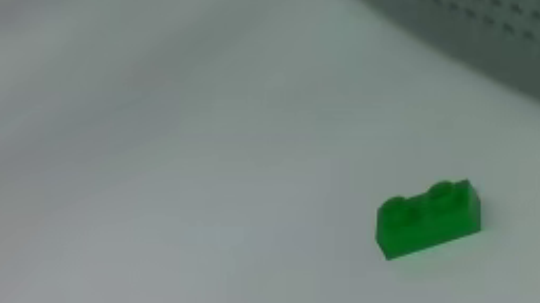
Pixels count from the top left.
Operator: Can the camera see the green block right now? Return a boolean.
Robot: True
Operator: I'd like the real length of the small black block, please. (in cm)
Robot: Can't see any small black block.
